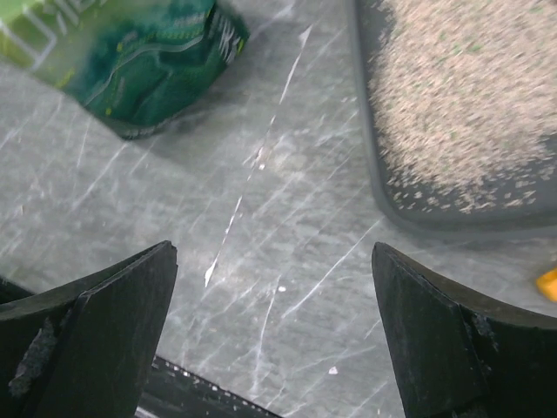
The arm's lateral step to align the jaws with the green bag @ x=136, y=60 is 5.2 inches to the left.
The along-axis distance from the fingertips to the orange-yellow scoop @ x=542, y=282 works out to 3.3 inches.
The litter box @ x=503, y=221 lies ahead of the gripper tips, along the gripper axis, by 5.3 inches.
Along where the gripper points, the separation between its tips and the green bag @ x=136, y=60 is 8.6 inches.
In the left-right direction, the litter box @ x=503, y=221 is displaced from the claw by 9.1 inches to the right.
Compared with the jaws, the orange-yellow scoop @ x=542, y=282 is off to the right.
